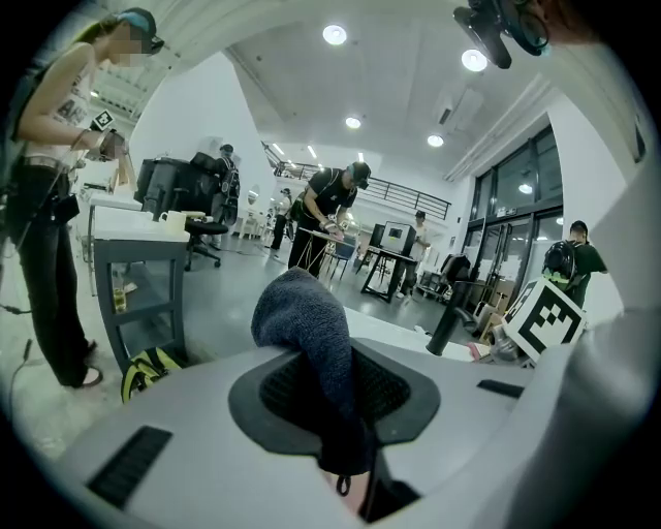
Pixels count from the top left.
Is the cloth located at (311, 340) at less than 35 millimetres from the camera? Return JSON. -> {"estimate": false}
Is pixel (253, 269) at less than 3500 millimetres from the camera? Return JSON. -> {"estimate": true}
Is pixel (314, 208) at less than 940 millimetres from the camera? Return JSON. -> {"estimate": false}
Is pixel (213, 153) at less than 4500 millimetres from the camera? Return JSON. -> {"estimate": true}
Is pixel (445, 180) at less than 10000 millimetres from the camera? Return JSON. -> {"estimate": true}
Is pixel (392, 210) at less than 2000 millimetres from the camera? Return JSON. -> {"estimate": false}
